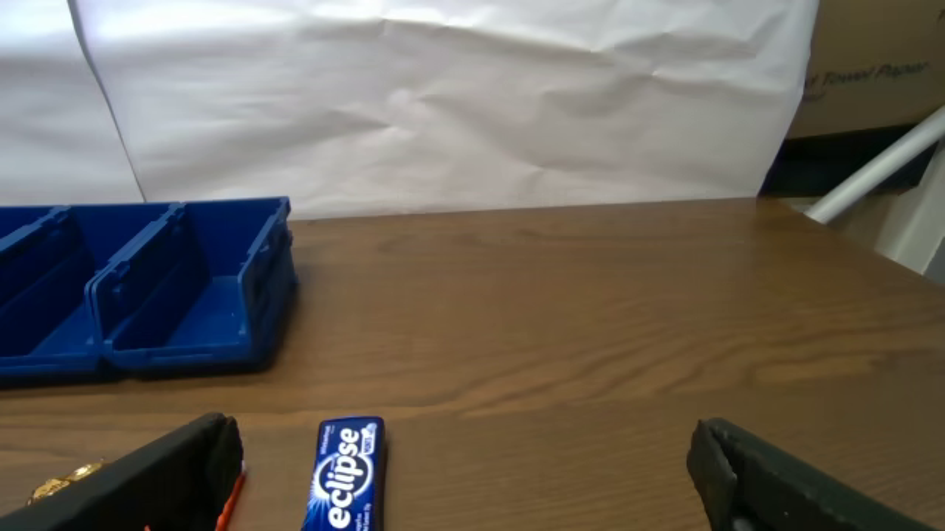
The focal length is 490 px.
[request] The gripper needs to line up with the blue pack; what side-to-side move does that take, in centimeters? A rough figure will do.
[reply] Left: 7 centimetres
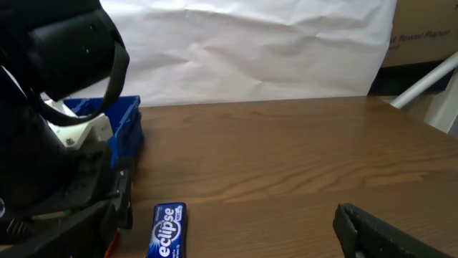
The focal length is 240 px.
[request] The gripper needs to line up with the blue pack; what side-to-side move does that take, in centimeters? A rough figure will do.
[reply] Left: 7 centimetres
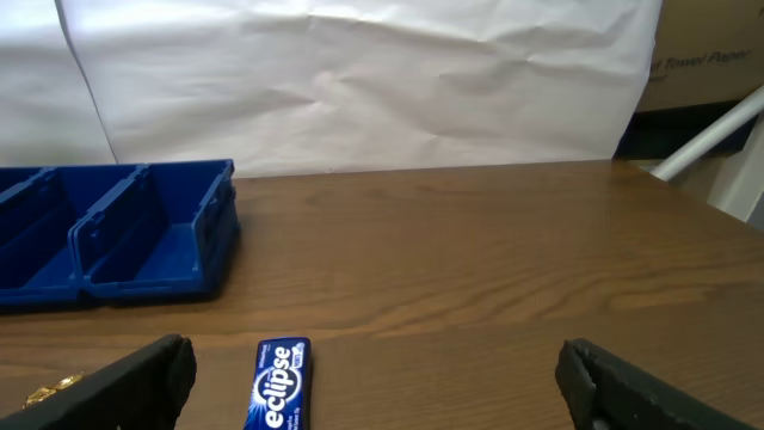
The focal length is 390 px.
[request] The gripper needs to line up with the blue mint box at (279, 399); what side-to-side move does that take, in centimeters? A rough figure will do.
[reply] Left: 7 centimetres
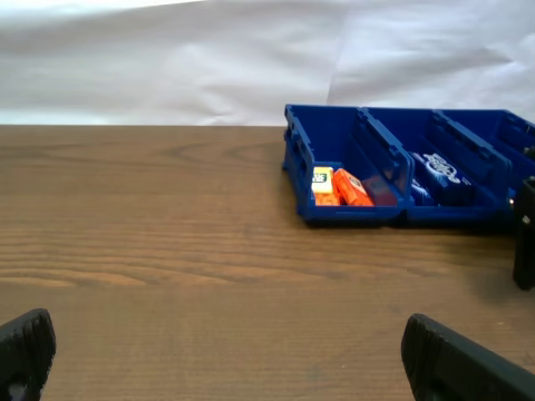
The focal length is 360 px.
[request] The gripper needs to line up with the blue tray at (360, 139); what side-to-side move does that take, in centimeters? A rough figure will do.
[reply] Right: 15 centimetres
